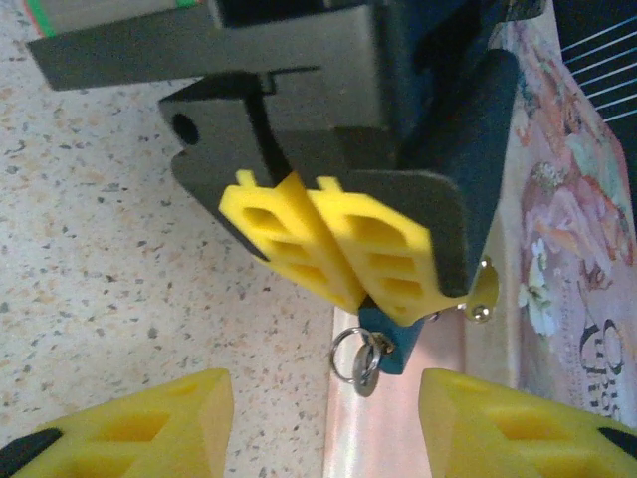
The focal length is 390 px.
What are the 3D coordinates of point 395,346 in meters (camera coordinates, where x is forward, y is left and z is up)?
(0.110, -0.021, -0.029)

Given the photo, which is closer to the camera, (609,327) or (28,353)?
(28,353)

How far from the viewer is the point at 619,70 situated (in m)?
0.47

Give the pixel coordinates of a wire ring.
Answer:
[343, 353]

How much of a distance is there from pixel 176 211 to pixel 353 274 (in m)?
0.08

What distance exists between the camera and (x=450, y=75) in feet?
0.21

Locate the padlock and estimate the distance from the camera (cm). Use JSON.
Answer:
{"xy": [482, 293], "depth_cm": 12.7}

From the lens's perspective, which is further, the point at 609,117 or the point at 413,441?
the point at 609,117

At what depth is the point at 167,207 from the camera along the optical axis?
0.465 ft

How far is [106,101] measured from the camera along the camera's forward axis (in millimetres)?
133

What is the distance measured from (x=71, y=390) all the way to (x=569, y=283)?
185mm

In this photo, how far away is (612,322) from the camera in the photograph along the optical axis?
0.19 meters

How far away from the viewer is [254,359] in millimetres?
156

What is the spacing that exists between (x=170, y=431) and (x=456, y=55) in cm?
7.8

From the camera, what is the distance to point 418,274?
0.08 metres

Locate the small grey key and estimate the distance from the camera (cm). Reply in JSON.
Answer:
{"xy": [365, 371], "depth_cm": 10.6}

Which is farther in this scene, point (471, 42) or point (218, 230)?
point (218, 230)

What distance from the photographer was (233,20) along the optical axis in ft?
0.15

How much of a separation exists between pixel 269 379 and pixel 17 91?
0.430 ft

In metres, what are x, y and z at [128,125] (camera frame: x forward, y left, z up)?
(0.137, 0.068, 0.041)
